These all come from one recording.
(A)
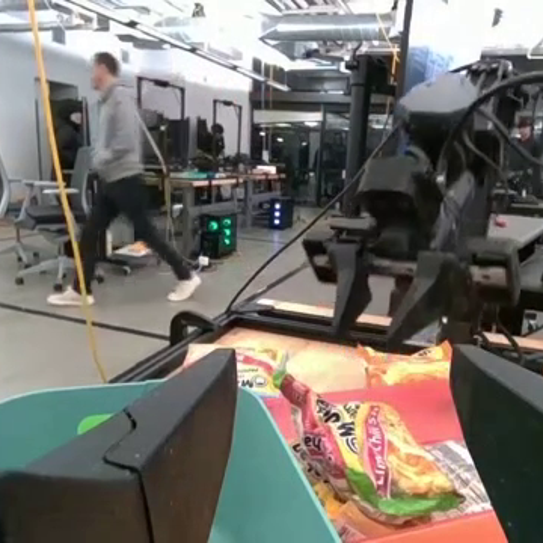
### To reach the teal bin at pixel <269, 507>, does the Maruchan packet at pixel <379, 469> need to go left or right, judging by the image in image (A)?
left

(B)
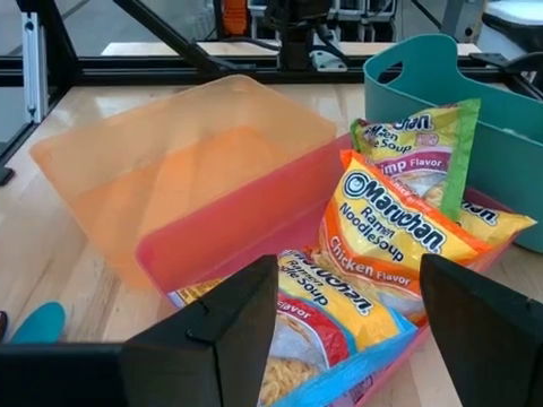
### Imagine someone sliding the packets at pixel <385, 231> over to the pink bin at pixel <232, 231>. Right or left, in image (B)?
left

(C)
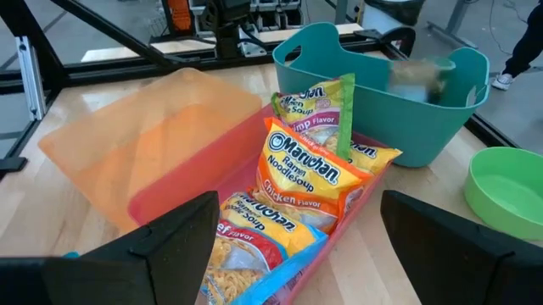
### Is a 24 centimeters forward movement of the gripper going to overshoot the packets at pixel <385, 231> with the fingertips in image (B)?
yes

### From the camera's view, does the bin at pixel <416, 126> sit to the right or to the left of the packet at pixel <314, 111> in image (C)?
right

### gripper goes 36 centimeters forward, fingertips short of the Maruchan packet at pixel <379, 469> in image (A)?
no

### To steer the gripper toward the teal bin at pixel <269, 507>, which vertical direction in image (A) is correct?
down

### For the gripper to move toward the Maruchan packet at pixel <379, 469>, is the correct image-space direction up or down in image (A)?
down

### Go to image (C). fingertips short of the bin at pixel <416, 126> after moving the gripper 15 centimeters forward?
yes

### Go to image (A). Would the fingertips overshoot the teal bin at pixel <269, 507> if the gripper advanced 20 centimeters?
yes

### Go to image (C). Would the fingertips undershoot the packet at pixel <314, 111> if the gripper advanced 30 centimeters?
no

